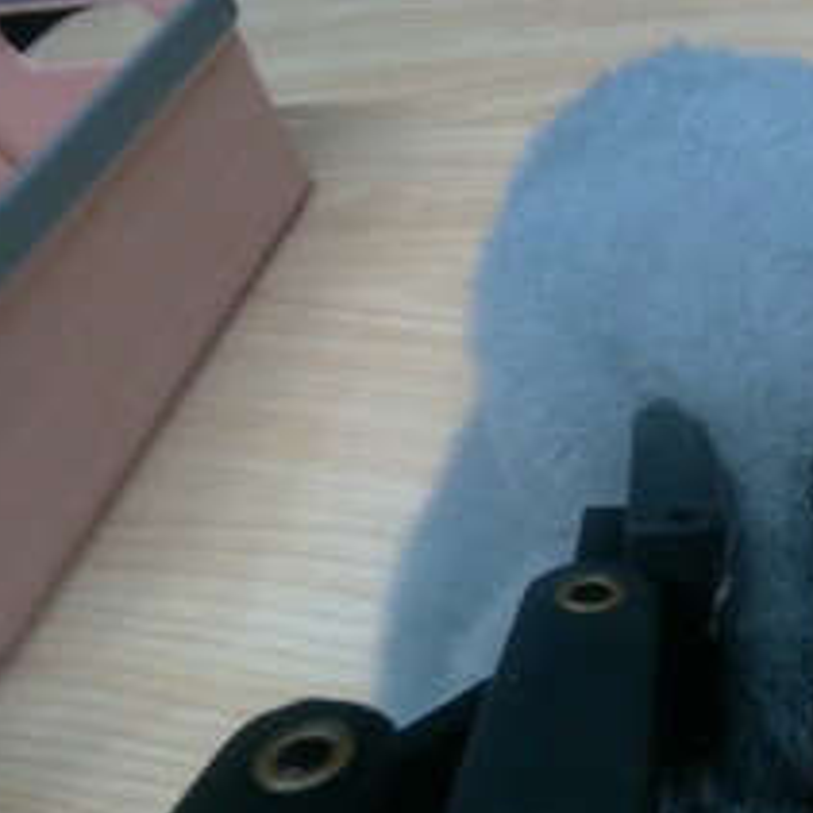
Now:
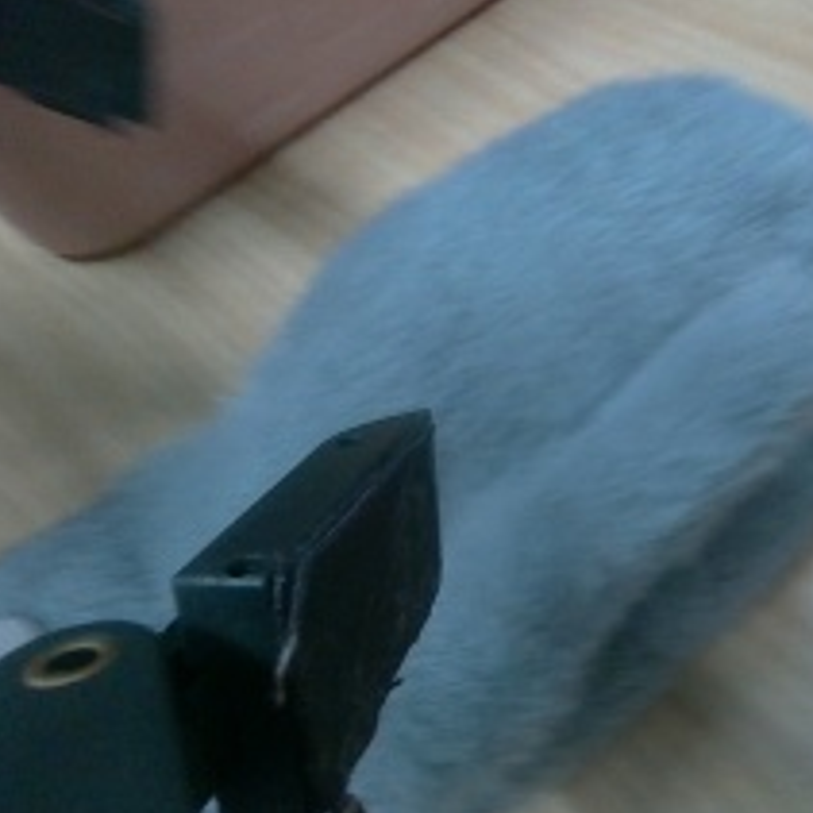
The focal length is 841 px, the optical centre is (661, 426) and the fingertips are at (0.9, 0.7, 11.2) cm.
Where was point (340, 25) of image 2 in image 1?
[133, 358]
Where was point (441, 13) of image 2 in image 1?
[214, 307]
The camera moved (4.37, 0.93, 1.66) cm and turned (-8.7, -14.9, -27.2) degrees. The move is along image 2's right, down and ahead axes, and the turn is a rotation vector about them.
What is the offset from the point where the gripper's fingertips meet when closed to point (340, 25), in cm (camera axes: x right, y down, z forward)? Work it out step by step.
Same point in image 1: (133, 358)
Lens distortion: small
With the camera's turn undone = (133, 358) rotated by (8.7, 14.9, 27.2) degrees = (487, 73)
Disparity in x = 487 - 340 = 147 px
Pixels from centre = 487 - 661 = -174 px
Depth = (focal length · move right - pixels from centre · move ahead) / disparity = (841 · 4.37 - (-174) · 1.66) / 147 = (3675.17 - (-288.84)) / 147 = 3964.01 / 147 = 27.0 cm
Right of the camera ≈ -10.4 cm
Down from the camera ≈ -13.0 cm
From the fingertips = (right, down, depth) - fingertips = (-10.4, -13.0, 27.0) - (0.9, 0.7, 11.2) = (-11.3, -13.7, 15.8) cm
Between the fingers? no
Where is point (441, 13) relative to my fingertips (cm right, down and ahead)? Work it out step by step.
Same point in image 1: (214, 307)
Lens distortion: small
With the camera's turn undone = (214, 307) rotated by (8.7, 14.9, 27.2) degrees = (570, 56)
Disparity in x = 570 - 441 = 129 px
Pixels from centre = 570 - 661 = -91 px
Depth = (focal length · move right - pixels from centre · move ahead) / disparity = (841 · 4.37 - (-91) · 1.66) / 129 = (3675.17 - (-151.06)) / 129 = 3826.23 / 129 = 29.7 cm
Right of the camera = (x - centre x) · depth / focal length = (441 - 661) · 29.7 / 841 = -7.8 cm
Down from the camera = (y - centre y) · depth / focal length = (13 - 426) · 29.7 / 841 = -14.6 cm
From the fingertips = (right, down, depth) - fingertips = (-7.8, -14.6, 29.7) - (0.9, 0.7, 11.2) = (-8.7, -15.3, 18.5) cm
Between the fingers? no
